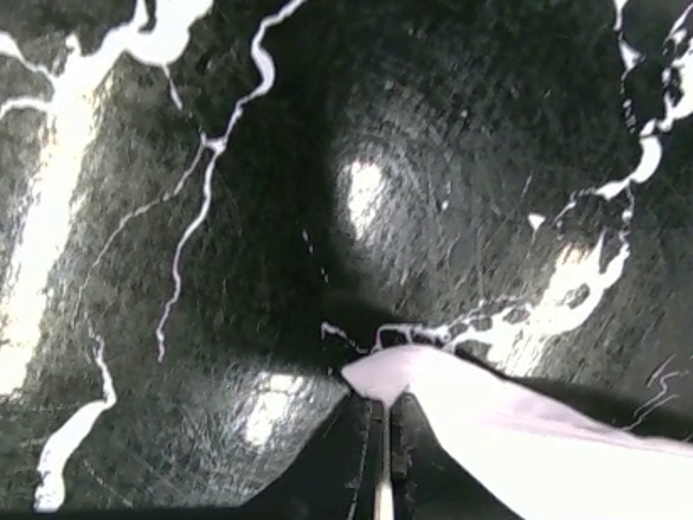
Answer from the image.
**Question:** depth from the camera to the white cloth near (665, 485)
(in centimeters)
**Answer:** About 18.2 centimeters.

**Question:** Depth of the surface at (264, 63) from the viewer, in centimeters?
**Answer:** About 12.6 centimeters.

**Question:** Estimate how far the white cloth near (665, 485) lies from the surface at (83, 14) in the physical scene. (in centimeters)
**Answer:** About 18.7 centimeters.

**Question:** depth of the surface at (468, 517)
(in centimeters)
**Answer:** About 7.5 centimeters.

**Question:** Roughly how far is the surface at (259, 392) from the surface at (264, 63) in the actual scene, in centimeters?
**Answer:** About 7.1 centimeters.

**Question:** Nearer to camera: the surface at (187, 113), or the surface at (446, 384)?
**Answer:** The surface at (187, 113).

